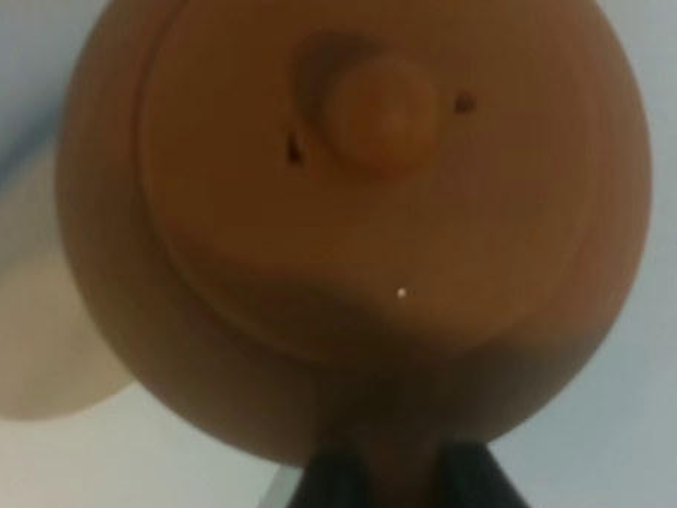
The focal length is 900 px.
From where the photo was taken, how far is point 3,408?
23.8 centimetres

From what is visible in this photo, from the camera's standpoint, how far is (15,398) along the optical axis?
239mm

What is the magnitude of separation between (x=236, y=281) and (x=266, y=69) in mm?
30

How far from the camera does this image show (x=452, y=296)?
121 millimetres

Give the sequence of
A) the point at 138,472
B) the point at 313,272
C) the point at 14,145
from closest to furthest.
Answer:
1. the point at 313,272
2. the point at 14,145
3. the point at 138,472

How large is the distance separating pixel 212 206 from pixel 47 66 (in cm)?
10.5

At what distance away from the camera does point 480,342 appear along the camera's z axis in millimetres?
121

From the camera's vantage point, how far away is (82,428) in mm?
292

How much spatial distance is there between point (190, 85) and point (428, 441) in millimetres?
58

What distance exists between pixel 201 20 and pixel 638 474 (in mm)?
341

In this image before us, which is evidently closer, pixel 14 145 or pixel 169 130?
pixel 169 130

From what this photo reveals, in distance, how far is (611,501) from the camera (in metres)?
0.407

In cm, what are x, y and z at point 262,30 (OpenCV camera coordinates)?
(-1.1, -3.1, 12.6)

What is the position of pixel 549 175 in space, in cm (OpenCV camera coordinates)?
(3.0, -1.1, 12.7)

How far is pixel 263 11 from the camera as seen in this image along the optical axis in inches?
5.00

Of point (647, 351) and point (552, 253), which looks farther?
point (647, 351)

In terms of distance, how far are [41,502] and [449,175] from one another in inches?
8.95

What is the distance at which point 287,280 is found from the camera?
11.9 centimetres

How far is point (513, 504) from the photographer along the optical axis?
0.097 m

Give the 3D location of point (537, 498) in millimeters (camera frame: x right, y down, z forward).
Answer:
(92, 113, 418)

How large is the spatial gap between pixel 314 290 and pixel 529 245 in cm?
3.1

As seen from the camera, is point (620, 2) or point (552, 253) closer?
point (552, 253)

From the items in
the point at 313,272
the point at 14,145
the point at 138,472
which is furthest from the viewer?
the point at 138,472
